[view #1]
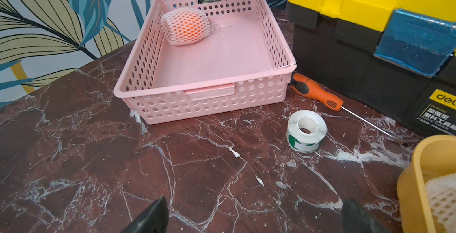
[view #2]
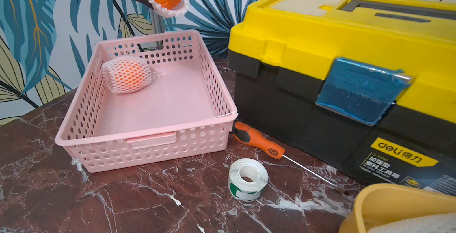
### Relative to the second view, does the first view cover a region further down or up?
down

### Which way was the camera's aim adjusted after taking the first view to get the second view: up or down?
up

